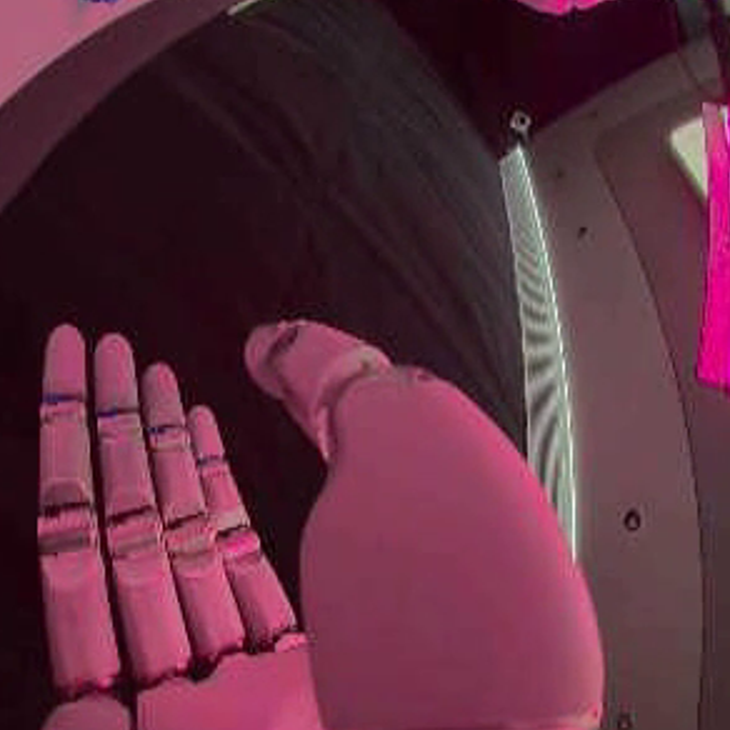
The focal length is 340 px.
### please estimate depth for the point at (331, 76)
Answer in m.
1.067

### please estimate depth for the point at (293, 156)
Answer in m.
0.820

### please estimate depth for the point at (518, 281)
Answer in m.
1.889

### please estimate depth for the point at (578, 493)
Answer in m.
1.407

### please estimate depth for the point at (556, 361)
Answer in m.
1.675

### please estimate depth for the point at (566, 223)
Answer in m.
1.911

